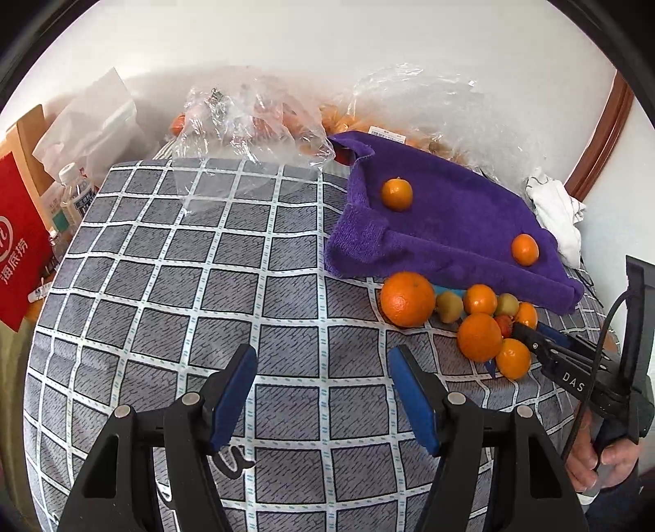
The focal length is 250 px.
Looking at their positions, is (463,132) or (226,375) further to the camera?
(463,132)

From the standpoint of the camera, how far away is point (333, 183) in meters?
0.254

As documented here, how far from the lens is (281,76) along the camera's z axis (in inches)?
12.55

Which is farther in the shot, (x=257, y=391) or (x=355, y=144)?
(x=355, y=144)

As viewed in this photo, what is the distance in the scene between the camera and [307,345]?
15.3cm

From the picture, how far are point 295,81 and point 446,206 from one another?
0.326 metres

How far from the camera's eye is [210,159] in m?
0.227

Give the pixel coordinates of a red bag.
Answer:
(16,246)

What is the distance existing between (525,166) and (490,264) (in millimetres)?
401

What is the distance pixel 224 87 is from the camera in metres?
0.230

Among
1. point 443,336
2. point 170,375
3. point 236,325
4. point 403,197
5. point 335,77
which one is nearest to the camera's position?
point 170,375

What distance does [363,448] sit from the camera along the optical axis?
12.3 centimetres

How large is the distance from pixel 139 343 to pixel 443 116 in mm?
521

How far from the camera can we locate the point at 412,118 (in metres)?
0.342

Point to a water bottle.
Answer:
[76,192]

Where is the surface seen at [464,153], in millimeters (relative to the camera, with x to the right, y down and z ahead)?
(241, -224, 339)

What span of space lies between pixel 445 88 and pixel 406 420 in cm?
49.5

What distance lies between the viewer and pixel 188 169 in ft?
0.711

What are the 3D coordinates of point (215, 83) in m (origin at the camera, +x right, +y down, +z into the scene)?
(-0.143, -0.267, 0.230)
